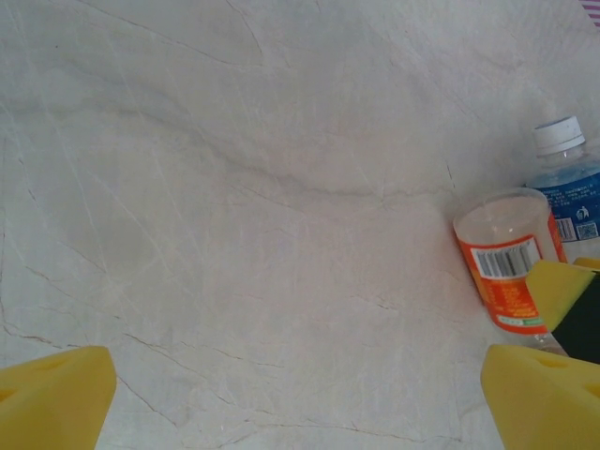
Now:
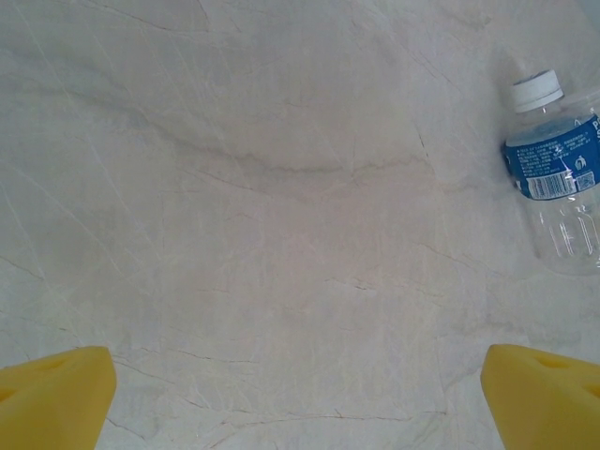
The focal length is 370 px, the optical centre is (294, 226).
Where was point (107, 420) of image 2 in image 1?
[146, 404]
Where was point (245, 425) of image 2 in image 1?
[266, 425]
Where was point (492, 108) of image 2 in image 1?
[521, 145]
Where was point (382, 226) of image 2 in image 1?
[407, 250]
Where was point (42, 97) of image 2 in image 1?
[120, 116]
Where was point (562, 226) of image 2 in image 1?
hidden
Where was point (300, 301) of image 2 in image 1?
[325, 314]
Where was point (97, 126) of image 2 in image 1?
[162, 142]
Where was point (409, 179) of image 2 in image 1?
[435, 208]
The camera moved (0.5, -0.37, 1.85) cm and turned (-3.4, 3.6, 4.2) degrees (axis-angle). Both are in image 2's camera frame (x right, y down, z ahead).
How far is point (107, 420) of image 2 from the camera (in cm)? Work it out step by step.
In image 1: (146, 404)
Lens distortion: small
Corrected for the turn = (146, 404) rotated by (3.4, -3.6, -4.2) degrees = (136, 393)
Disparity in x = 136 − 107 = 29 px
Pixels from centre = 136 − 294 = -158 px
Depth = (focal length × move right − pixels from centre × move ahead) ÷ disparity = (370 × 0.5 − (-158) × 1.85) ÷ 29 = (185 − (-292.3)) ÷ 29 = 477.3 ÷ 29 = 16.5 cm
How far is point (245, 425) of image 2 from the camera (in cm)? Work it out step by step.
In image 1: (266, 425)
Lens distortion: small
Corrected for the turn = (266, 425) rotated by (3.4, -3.6, -4.2) degrees = (257, 401)
Disparity in y = 401 − 425 = -24 px
Pixels from centre = 401 − 226 = 175 px
Depth = (focal length × move down − pixels from centre × move ahead) ÷ disparity = (370 × (-0.37) − 175 × 1.85) ÷ (-24) = (-136.9 − 323.75) ÷ (-24) = -460.65 ÷ (-24) = 19.2 cm
